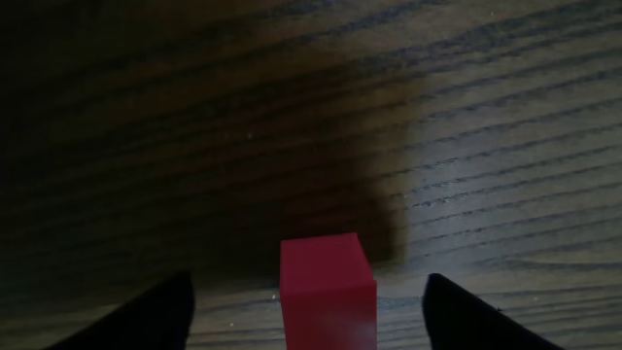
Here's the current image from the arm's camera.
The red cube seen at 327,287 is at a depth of 80 mm.
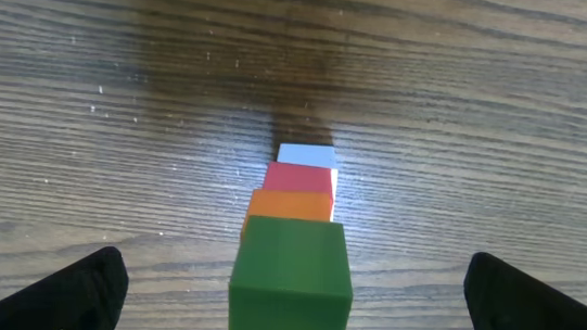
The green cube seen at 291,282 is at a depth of 77 mm.
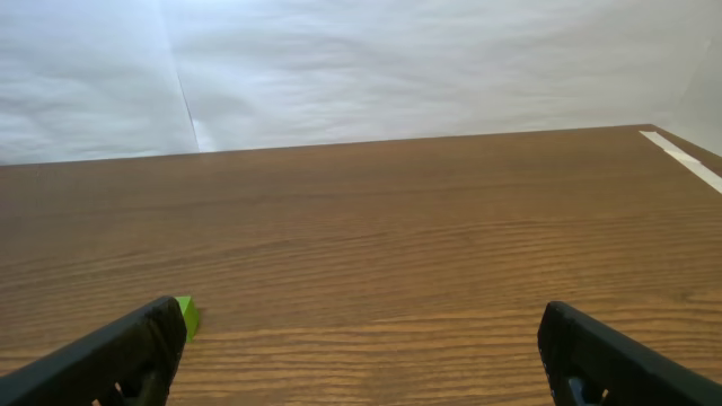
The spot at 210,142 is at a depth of 614 mm.
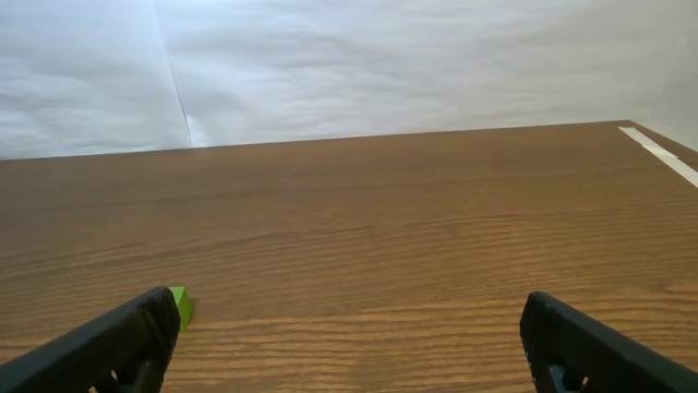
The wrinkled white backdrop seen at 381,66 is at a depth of 566 mm.
